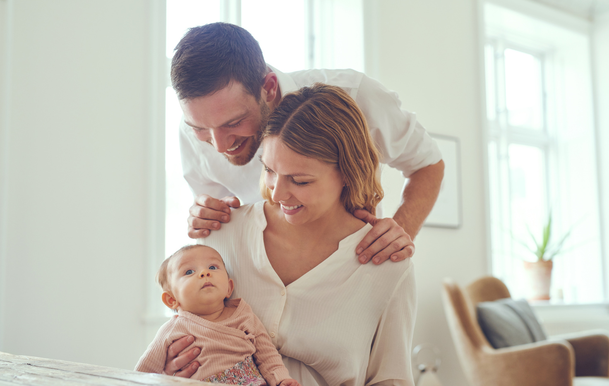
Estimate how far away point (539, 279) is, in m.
4.934
